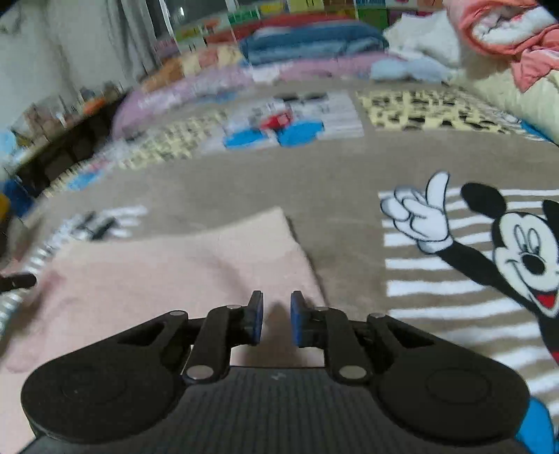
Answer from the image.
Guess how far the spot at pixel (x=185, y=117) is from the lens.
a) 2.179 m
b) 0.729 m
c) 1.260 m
b
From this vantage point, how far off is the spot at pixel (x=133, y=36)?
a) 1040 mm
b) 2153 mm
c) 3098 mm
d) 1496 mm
a
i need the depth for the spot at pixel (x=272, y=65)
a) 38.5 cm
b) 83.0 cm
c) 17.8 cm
b
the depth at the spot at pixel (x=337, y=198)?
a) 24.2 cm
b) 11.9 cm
a
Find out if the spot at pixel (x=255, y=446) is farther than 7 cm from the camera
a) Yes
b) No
b
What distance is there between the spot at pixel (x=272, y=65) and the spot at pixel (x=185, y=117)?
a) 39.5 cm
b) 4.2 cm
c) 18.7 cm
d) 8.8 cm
a
